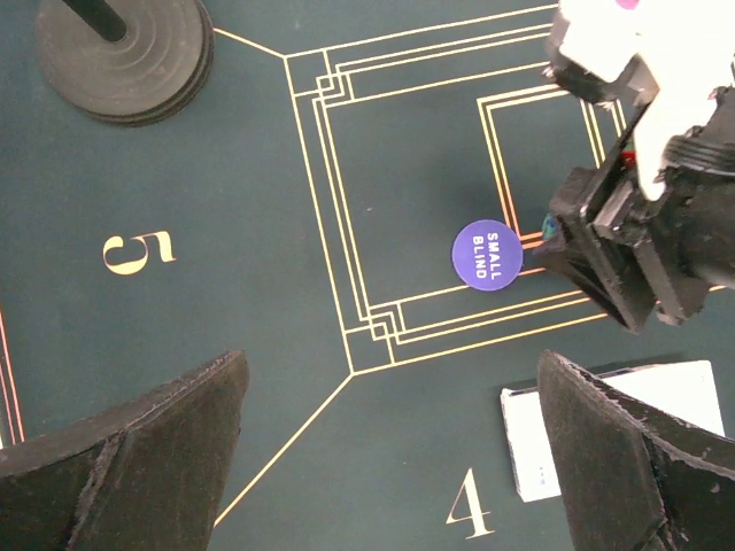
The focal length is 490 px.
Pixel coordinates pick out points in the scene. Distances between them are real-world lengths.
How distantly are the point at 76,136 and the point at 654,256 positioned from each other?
1.166 feet

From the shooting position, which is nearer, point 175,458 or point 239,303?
point 175,458

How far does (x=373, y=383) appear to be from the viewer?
1.063ft

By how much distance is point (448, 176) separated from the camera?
331mm

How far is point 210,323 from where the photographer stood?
333 mm

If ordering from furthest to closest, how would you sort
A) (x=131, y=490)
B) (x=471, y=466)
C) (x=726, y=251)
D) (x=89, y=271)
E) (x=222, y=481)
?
1. (x=89, y=271)
2. (x=471, y=466)
3. (x=726, y=251)
4. (x=222, y=481)
5. (x=131, y=490)

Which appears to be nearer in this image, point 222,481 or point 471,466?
point 222,481

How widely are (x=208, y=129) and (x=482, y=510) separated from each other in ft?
1.021

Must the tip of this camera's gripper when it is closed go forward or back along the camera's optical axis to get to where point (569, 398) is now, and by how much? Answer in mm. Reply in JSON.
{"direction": "back", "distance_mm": 35}

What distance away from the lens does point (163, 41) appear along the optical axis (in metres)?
0.328

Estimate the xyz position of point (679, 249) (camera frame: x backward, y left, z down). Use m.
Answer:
(-0.184, -0.124, -0.010)

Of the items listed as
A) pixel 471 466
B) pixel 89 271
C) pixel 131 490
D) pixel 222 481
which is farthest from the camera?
pixel 89 271

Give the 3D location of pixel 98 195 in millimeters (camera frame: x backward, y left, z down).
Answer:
(-343, 176, -52)

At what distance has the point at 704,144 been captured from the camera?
0.164 meters

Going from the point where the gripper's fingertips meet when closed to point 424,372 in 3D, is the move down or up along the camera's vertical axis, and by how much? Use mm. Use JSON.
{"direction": "down", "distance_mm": 38}

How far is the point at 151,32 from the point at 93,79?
1.85 inches

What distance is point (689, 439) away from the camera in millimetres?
77

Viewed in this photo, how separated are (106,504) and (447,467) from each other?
0.268 meters

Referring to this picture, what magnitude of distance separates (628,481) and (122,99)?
0.352 meters

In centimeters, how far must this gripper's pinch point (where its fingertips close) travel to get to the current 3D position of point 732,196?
13.6

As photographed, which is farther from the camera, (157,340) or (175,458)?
(157,340)

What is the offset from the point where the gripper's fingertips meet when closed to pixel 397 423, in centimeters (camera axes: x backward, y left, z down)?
(-17.3, -1.3, 7.1)

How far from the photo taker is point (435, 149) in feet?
1.091

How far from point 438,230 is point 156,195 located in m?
0.187

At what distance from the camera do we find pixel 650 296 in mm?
225

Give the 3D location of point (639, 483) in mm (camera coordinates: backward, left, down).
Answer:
(-78, -46, 35)

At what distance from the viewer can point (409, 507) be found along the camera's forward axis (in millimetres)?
317
